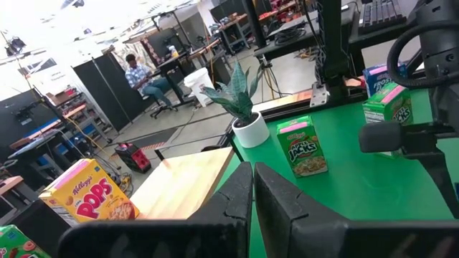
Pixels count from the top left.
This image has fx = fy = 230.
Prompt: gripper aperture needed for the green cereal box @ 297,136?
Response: 7.1 centimetres.

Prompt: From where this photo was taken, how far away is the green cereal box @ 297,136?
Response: 46.0 centimetres.

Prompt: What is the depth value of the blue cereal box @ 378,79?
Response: 50.2 centimetres.

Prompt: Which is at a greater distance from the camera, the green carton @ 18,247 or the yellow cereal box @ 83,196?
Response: The yellow cereal box.

